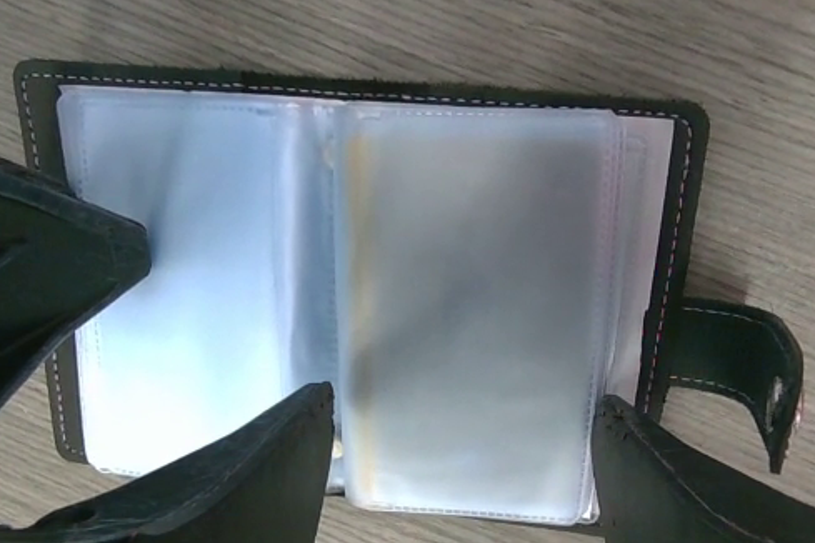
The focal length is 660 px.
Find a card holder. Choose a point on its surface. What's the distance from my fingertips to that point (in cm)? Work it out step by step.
Where the fingertips would meet: at (458, 408), depth ≈ 14.9 cm
Card holder: at (459, 259), depth ≈ 13.9 cm
Ahead = object depth − fingertip depth = 13.9 − 14.9 = -1.0 cm
Right of the fingertips ≈ 0.0 cm
Down from the fingertips ≈ -3.3 cm
Straight-line distance = √(ahead² + right² + down²) = √((-1.0)² + 0.0² + (-3.3)²) = 3.4 cm
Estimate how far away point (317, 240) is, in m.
0.147
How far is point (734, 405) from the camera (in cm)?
15.0
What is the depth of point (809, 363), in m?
0.145
